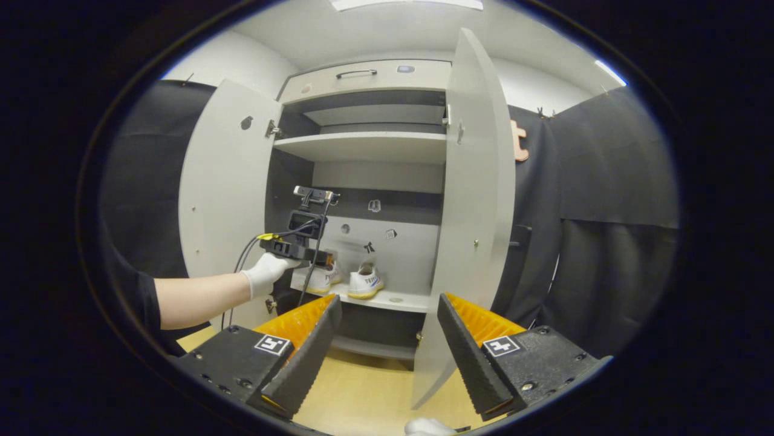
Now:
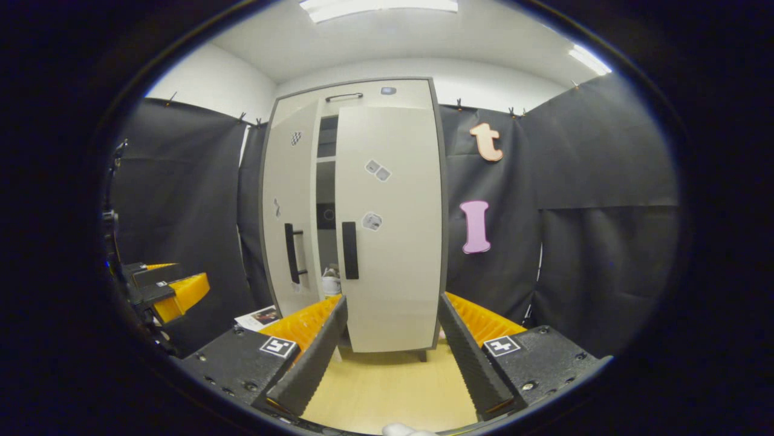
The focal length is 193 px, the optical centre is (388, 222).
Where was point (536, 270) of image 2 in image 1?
[548, 283]
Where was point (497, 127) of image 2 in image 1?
[524, 126]
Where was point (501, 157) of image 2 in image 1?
[527, 157]
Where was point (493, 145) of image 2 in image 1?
[519, 144]
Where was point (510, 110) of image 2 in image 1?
[539, 110]
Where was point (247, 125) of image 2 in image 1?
hidden
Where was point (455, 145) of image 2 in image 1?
hidden
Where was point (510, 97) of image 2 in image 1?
[539, 98]
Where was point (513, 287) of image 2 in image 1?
[522, 299]
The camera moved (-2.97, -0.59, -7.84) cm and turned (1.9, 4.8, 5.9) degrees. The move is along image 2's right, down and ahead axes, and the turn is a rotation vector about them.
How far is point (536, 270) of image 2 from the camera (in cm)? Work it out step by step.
Match in image 1: (548, 283)
Lens distortion: too large to triangulate
Estimated depth ≈ 94.9 cm
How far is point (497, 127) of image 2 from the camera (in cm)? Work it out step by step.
Match in image 1: (524, 126)
Lens distortion: too large to triangulate
Estimated depth ≈ 97.5 cm
